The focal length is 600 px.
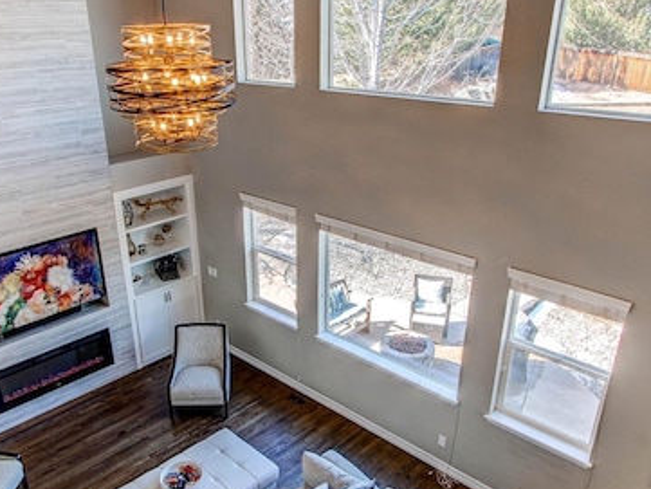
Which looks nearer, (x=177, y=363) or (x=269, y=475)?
(x=269, y=475)

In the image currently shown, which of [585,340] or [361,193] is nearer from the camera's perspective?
[585,340]

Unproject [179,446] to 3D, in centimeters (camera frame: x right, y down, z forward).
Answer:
(-152, 210, 598)

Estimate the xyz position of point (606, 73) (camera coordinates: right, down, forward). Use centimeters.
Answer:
(182, -110, 406)

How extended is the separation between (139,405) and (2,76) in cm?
368

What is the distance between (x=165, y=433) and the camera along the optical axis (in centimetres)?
615

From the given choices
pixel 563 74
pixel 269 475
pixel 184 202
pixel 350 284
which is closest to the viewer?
pixel 563 74

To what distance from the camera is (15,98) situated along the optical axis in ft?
18.2

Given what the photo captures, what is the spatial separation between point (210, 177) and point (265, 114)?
129 centimetres

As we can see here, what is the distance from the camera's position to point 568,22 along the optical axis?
4.14m

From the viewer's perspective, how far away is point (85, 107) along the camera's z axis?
20.0 feet

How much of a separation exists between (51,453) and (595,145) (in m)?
5.65

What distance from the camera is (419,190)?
16.9ft

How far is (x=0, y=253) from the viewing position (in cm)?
575

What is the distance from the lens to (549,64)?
4.21 m

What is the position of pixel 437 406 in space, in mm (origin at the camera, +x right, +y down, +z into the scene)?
(1049, 1546, 5631)

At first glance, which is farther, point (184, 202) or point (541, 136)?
point (184, 202)

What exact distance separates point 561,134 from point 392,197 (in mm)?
1548

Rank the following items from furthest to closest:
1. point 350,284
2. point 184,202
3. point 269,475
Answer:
1. point 184,202
2. point 350,284
3. point 269,475

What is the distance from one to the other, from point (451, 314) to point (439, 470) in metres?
1.59

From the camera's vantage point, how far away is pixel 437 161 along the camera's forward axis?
16.3ft

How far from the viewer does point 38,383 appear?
6342 millimetres

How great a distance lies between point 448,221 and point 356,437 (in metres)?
2.60
